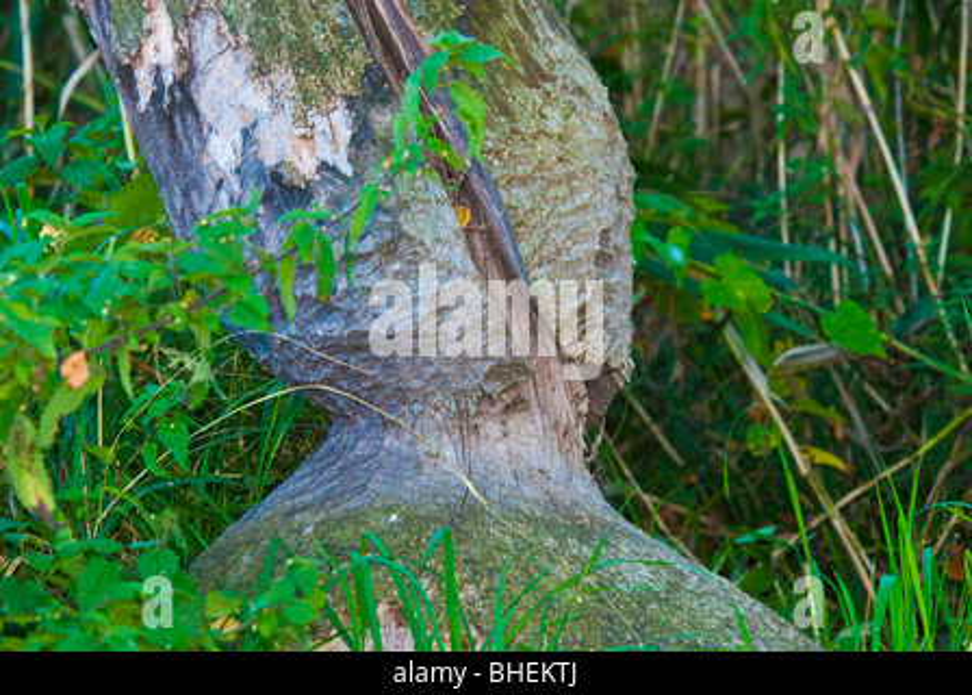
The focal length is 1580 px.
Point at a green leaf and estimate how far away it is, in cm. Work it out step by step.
Pixel: (469, 116)
Opposite edges: (461, 83), (480, 157)
Apparent span = √((480 − 461)² + (157 − 83)²) = 76 px
Physical span ≈ 7.1 cm
Distance = focal length × physical span ÷ apparent span = 1580 × 7.1 ÷ 76 = 147.6 cm
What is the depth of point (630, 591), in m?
1.586
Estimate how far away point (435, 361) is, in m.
1.648
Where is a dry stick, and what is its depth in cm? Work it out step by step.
Pixel: (801, 461)
Opposite edges: (727, 324), (873, 598)
Apparent span = √((873 − 727)² + (598 − 324)²) = 310 px
Physical span ≈ 45.2 cm
Distance = focal length × physical span ÷ apparent span = 1580 × 45.2 ÷ 310 = 230.4 cm
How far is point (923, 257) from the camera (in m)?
2.506
